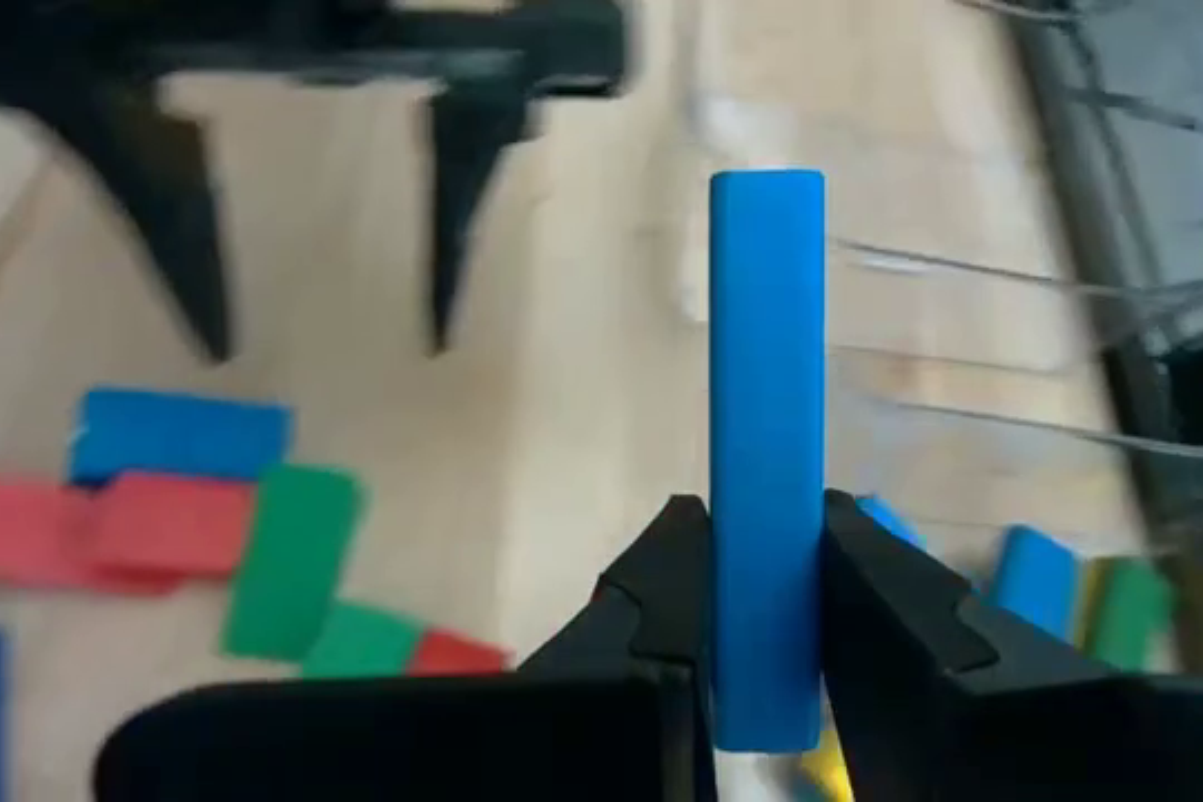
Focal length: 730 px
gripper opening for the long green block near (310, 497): 30 millimeters
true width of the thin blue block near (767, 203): 14 millimeters
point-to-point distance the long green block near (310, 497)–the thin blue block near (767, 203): 213 millimeters
